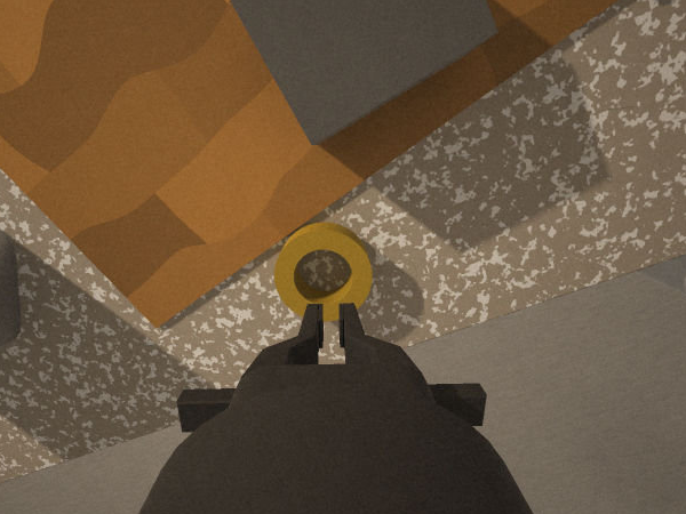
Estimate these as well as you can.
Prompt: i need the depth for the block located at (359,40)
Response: Its depth is about 5 inches.

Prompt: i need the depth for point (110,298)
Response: Its depth is about 8 inches.

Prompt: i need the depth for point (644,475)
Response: Its depth is about 45 inches.

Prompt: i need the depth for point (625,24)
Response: Its depth is about 7 inches.

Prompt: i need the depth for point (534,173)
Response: Its depth is about 8 inches.

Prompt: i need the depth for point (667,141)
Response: Its depth is about 7 inches.

